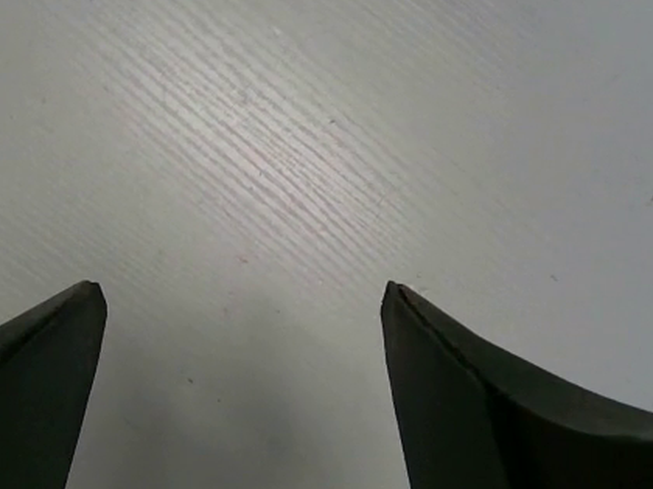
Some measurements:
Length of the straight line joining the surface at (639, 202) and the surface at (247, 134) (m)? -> The distance is about 0.17 m.
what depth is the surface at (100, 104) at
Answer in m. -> 0.24 m, roughly.
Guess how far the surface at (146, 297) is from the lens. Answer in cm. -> I'd say 24 cm.
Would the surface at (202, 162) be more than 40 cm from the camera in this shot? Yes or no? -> No.
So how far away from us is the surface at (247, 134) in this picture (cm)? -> Maybe 25 cm.
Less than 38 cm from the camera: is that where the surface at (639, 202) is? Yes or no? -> Yes.
